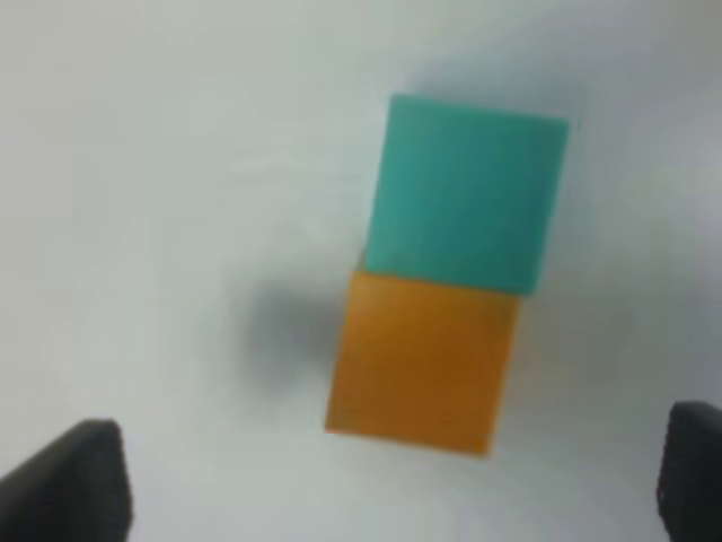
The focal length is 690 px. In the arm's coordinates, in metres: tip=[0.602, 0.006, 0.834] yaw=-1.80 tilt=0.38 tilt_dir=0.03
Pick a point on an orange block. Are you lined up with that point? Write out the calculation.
Orange block: at (424, 350)
Spot straight below the gripper: (385, 399)
Offset right in the picture ≈ 0.009 m
Offset up in the picture ≈ 0.011 m
Picture right, in the arm's axes = (cos(yaw), sin(yaw)) = (cos(-1.80), sin(-1.80)) = (-0.227, -0.974)
Picture up, in the arm's axes = (-sin(yaw), cos(yaw)) = (0.974, -0.227)
Move = offset right × picture right + offset up × picture up = 0.009 × (-0.227, -0.974) + 0.011 × (0.974, -0.227) = (0.009, -0.011) m
New position = tip + move = (0.602, 0.006) + (0.009, -0.011) = (0.611, -0.005) m
Distance to move = √(0.009² + (-0.011)²) = 0.014 m
Lined up (within 0.02 m)? 0.014 < 0.02, so yes
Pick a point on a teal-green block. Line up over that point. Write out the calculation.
Teal-green block: at (469, 177)
Spot straight below the gripper: (385, 399)
Offset right in the picture ≈ 0.018 m
Offset up in the picture ≈ 0.048 m
Picture right, in the arm's axes = (cos(yaw), sin(yaw)) = (cos(-1.80), sin(-1.80)) = (-0.227, -0.974)
Picture up, in the arm's axes = (-sin(yaw), cos(yaw)) = (0.974, -0.227)
Move = offset right × picture right + offset up × picture up = 0.018 × (-0.227, -0.974) + 0.048 × (0.974, -0.227) = (0.043, -0.028) m
New position = tip + move = (0.602, 0.006) + (0.043, -0.028) = (0.645, -0.022) m
Distance to move = √(0.043² + (-0.028)²) = 0.051 m
Lined up before moving (within 0.02 m)? 0.051 ≥ 0.02, so no
